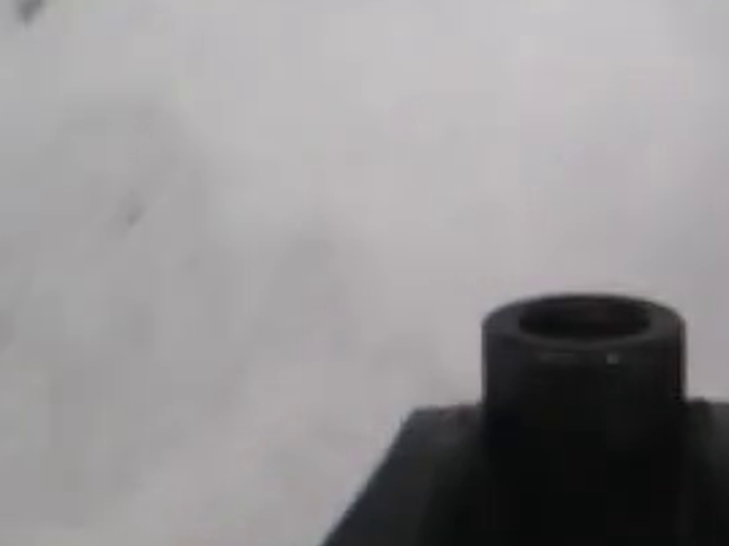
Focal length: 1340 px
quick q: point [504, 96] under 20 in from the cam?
yes
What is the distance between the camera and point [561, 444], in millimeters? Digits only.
108
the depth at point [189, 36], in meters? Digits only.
0.306
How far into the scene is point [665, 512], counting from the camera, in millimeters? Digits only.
111
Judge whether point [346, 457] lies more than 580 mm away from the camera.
no
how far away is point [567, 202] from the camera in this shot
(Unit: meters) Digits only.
0.325
